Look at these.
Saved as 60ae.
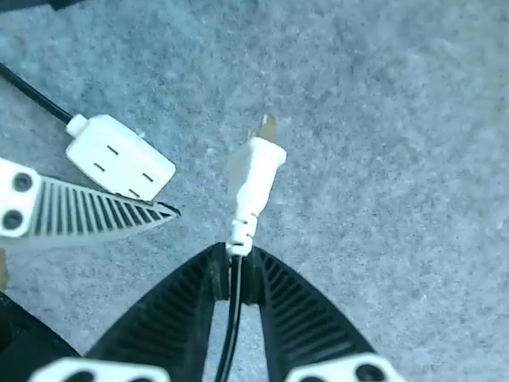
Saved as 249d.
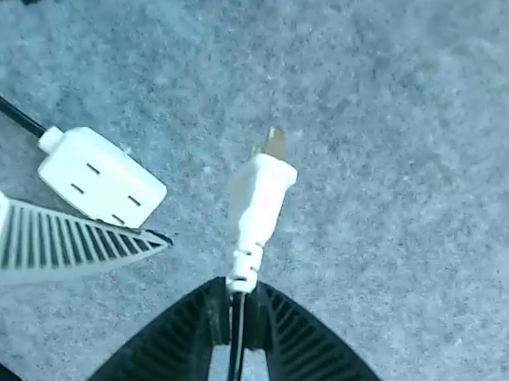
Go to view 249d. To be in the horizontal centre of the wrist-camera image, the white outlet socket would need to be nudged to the right.
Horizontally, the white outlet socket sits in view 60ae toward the left.
